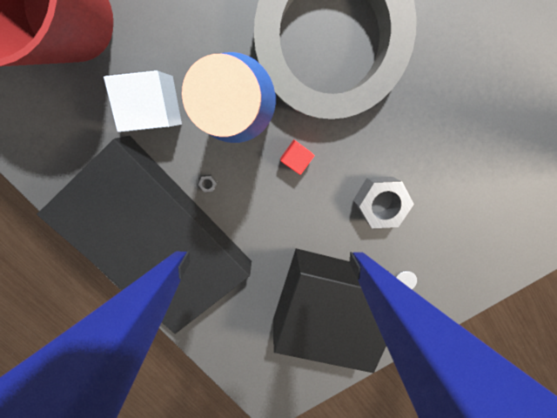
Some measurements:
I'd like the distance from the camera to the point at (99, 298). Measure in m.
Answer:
About 1.101 metres
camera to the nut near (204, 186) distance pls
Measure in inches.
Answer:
About 10.4 inches
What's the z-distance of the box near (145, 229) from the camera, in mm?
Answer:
About 248 millimetres
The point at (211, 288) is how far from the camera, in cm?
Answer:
About 26.6 centimetres
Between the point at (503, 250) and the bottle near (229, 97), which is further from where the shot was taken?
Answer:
The point at (503, 250)
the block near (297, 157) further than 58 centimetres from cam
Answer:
Nope
